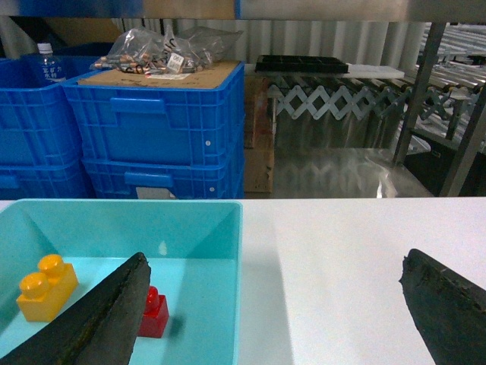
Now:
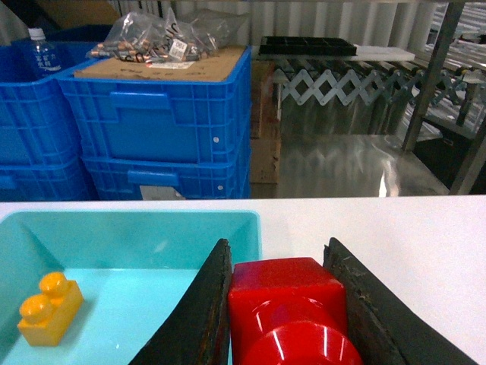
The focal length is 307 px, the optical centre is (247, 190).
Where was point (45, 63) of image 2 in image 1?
[52, 75]
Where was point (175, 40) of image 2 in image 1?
[173, 54]
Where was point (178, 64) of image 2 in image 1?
[174, 75]
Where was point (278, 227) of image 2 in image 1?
[264, 224]
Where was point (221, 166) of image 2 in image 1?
[212, 168]
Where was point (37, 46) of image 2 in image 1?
[45, 59]
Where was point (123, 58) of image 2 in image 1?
[124, 69]
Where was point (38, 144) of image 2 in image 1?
[41, 146]
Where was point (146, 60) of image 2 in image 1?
[145, 71]
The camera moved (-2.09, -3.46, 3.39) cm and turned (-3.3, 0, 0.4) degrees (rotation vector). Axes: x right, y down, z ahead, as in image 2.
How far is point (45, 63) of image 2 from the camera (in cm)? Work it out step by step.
Same point in image 1: (52, 75)
Lens distortion: small
Corrected for the turn = (52, 75) rotated by (3.3, 0, -0.4) degrees = (47, 56)
Parallax in y = 56 - 63 = -7 px, too small to triangulate
Estimated depth ≈ 79.5 cm
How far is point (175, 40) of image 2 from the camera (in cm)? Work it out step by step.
Same point in image 1: (173, 54)
Lens distortion: small
Corrected for the turn = (173, 54) rotated by (3.3, 0, -0.4) degrees = (170, 33)
Parallax in y = 33 - 40 = -7 px, too small to triangulate
Estimated depth ≈ 70.3 cm
